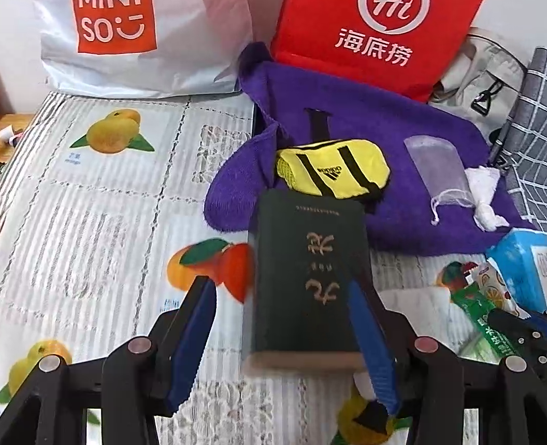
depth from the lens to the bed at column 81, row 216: 238 mm
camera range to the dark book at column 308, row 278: 189 mm
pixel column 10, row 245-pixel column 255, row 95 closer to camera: Pixel column 10, row 245
